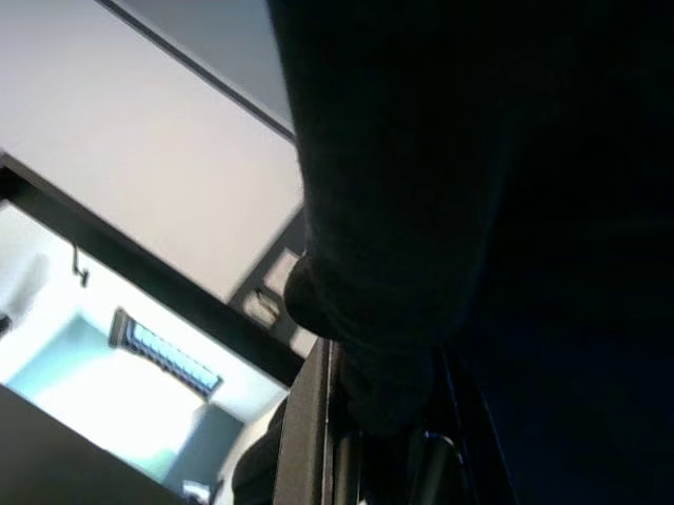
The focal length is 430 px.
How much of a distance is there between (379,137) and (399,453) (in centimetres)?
5.2

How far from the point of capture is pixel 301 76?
62mm

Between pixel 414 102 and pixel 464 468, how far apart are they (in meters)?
0.055

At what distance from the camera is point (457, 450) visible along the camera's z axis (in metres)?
0.066

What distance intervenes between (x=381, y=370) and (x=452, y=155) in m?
0.035

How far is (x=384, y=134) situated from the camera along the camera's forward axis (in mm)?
63

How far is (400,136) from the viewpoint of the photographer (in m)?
0.063

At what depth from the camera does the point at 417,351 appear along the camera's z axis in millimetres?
67

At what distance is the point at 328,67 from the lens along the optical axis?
6.0 centimetres

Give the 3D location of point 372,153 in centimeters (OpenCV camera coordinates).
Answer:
(0.5, -1.5, 6.5)

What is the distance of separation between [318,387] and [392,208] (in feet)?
0.105

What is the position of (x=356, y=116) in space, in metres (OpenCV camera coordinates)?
(0.002, -0.019, 0.062)

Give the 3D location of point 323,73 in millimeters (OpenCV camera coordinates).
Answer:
(-3, -25, 61)

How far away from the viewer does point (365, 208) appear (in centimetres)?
6.8

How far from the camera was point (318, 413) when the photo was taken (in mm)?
69

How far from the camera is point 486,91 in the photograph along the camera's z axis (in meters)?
0.060

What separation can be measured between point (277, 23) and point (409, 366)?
0.056 m

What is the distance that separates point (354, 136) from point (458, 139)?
1.5 centimetres
